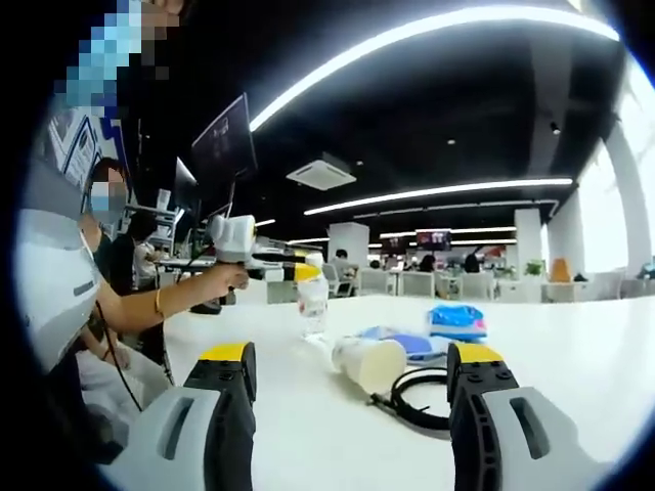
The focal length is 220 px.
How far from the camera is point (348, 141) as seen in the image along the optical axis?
114.99 inches

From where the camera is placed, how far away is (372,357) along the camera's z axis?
0.742 feet

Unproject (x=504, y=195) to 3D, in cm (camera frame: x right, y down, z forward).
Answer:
(337.4, -114.7, 374.5)

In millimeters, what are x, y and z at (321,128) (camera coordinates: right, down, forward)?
(-369, -1656, 2650)

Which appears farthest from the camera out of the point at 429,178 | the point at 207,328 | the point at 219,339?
the point at 429,178

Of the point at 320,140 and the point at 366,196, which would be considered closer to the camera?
the point at 320,140

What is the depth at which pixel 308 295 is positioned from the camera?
1.280 feet

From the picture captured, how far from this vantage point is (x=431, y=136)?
101.98 inches

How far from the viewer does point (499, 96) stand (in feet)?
5.102

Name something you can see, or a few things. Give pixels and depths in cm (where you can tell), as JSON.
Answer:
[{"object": "cup", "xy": [372, 361], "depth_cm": 22.5}, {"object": "white table", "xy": [573, 348]}, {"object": "cable", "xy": [415, 394]}]

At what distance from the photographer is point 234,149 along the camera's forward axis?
2.515 ft

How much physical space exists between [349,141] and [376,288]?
2200 millimetres

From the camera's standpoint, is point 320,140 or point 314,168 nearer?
point 320,140

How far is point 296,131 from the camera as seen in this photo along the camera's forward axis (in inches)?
106.53

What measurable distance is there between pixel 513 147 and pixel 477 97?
4.031 feet

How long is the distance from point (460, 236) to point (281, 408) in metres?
5.510

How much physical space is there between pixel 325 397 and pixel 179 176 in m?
1.652

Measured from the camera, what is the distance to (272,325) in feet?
1.659
